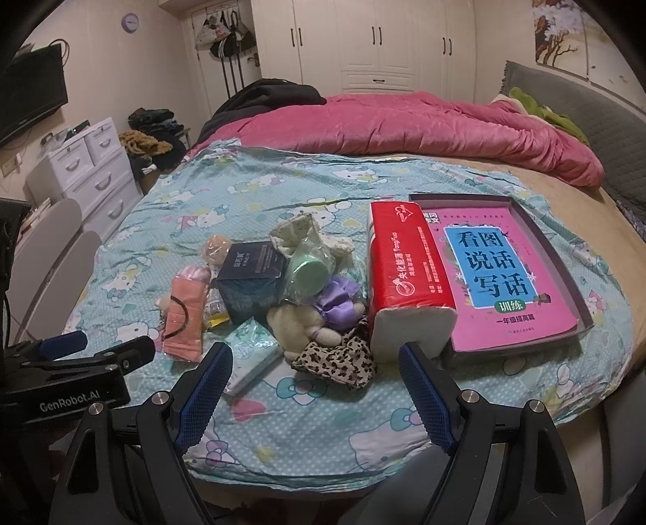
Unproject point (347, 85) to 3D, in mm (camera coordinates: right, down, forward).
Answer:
(262, -1847, 2148)

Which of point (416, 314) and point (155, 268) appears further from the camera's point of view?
point (155, 268)

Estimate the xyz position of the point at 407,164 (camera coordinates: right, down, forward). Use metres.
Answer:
(0.204, -0.239, 0.558)

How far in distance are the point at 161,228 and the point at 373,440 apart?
52.1 cm

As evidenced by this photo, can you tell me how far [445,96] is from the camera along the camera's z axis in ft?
7.117

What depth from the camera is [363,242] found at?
38.5 centimetres

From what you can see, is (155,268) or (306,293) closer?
(306,293)

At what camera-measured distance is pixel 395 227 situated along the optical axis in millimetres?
273

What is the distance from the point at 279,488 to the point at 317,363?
0.146 metres

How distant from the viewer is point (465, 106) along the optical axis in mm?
1108

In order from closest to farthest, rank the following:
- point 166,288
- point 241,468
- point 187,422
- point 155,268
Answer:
point 187,422 → point 241,468 → point 166,288 → point 155,268

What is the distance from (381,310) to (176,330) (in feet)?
0.704

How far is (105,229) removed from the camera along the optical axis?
0.953 meters

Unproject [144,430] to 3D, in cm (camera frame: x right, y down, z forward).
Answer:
(-5.5, 5.1, 5.0)

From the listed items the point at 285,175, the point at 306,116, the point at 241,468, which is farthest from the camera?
the point at 306,116

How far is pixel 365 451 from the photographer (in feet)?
0.604

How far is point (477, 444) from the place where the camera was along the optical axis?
0.157ft

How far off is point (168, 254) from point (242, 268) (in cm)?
22.3

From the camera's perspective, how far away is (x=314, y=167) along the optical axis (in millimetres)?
580

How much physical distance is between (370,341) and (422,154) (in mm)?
605

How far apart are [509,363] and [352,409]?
0.184m

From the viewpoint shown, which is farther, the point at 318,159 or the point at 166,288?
the point at 318,159

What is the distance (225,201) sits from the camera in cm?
49.0
